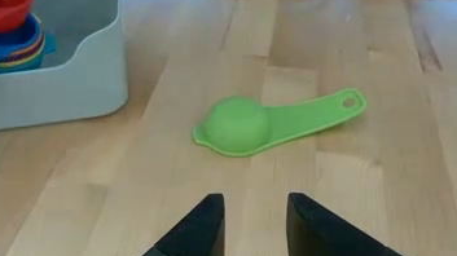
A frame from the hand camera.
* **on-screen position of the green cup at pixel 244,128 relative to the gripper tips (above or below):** above
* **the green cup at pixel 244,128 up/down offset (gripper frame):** down 4.5 cm
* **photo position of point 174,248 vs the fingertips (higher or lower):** lower
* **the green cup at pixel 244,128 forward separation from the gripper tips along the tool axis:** 19.9 cm
